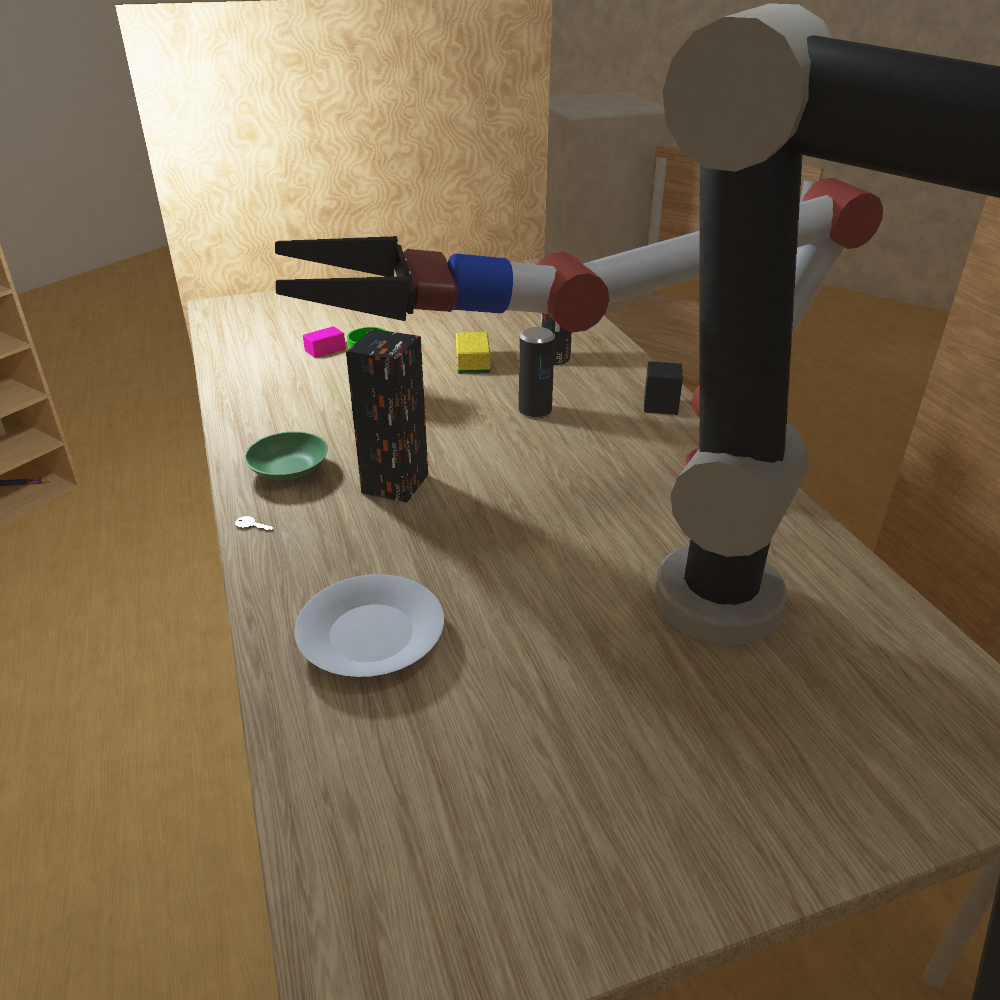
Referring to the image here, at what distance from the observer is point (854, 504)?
2353mm

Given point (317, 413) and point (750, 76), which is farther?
point (317, 413)

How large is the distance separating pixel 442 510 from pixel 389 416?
5.77 inches

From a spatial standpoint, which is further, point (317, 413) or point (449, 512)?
point (317, 413)

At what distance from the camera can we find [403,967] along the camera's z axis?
65.2 centimetres

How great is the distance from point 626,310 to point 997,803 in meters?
1.709

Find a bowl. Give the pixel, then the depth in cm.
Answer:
(286,455), 124.7 cm

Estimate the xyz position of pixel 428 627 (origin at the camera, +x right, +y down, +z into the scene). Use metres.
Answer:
(-0.078, 0.140, 0.940)

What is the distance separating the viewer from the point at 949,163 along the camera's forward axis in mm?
629

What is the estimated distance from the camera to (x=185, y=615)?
1983 millimetres

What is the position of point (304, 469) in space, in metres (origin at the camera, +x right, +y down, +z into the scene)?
(-0.267, -0.042, 1.171)

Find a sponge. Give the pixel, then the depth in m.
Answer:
(472, 352), 1.452 m

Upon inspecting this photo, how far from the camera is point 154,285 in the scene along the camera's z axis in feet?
12.088

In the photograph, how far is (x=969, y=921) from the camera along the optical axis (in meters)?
1.200

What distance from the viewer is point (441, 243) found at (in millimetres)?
1853

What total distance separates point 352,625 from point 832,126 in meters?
0.667

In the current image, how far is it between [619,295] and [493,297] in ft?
0.475

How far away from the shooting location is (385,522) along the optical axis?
1.120 meters

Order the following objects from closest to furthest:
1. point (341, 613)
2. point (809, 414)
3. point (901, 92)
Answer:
point (901, 92)
point (341, 613)
point (809, 414)
